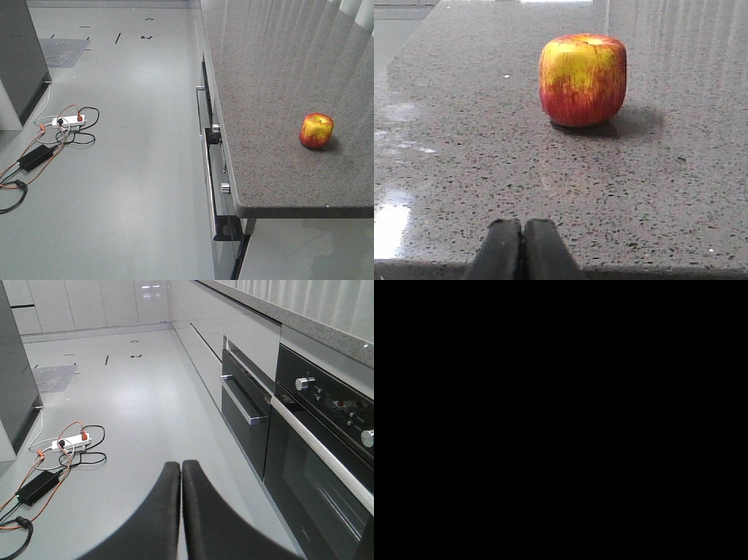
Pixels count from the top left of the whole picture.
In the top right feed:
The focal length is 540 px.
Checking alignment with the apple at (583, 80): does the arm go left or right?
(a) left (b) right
b
